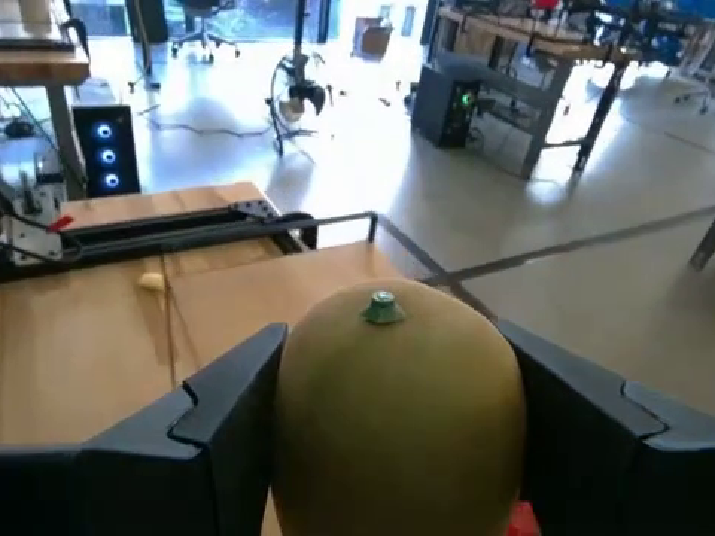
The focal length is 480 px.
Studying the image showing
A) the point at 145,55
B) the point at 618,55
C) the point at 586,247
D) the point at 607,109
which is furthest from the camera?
the point at 145,55

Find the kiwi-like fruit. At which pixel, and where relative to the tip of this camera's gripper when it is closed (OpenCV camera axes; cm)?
[398,402], offset (-0.3, 0.3, -3.4)

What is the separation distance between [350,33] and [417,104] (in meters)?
1.532

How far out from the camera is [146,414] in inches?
2.58

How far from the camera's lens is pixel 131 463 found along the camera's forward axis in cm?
4.3

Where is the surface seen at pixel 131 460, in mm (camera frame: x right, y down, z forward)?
(-20, 17, 43)

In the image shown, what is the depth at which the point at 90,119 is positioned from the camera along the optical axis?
2065 millimetres

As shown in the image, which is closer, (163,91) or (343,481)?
(343,481)

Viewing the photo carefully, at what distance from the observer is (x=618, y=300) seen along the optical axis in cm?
219.1

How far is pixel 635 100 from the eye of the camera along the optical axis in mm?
5052

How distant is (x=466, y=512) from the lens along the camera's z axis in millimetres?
76

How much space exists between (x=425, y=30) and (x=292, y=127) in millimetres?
1600

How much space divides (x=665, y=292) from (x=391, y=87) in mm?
2872

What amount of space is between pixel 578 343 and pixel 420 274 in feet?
2.272

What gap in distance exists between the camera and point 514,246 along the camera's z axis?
8.107 ft

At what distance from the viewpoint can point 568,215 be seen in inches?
112.67

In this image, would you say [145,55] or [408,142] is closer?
[408,142]

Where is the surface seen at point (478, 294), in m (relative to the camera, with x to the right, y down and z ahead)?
(0.518, 0.111, 2.093)
